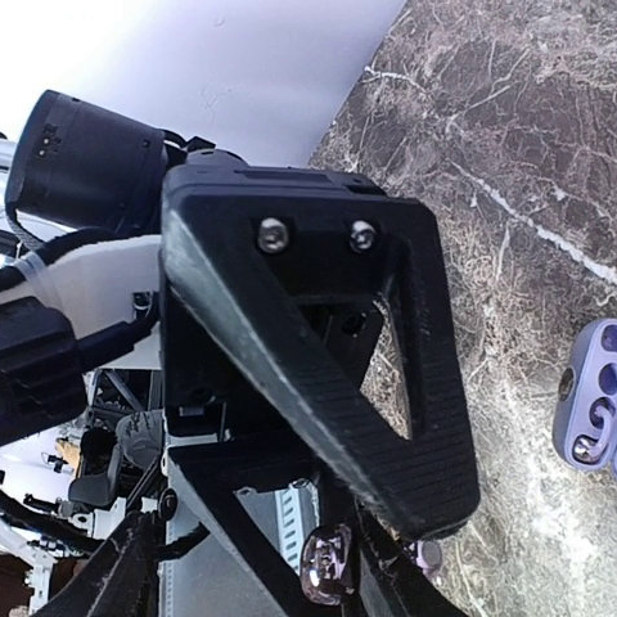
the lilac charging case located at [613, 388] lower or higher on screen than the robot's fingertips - higher
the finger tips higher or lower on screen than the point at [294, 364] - lower
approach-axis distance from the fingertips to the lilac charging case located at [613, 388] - 46 mm
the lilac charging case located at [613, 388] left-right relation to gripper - right
